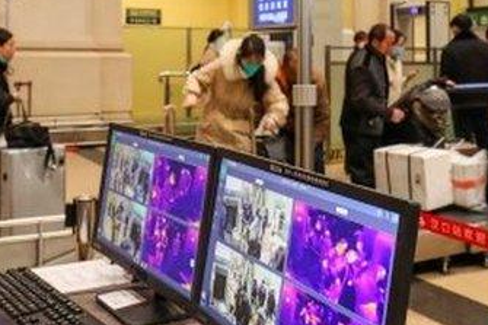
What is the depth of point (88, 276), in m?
1.968
